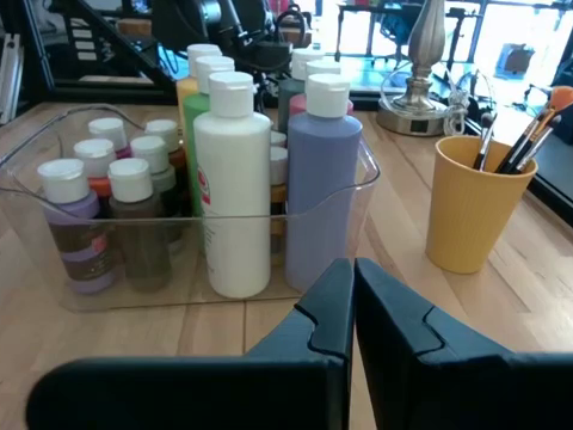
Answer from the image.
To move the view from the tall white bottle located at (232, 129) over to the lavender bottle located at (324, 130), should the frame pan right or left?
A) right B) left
A)
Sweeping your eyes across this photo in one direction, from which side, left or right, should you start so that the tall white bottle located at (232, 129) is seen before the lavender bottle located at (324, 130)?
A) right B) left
B)
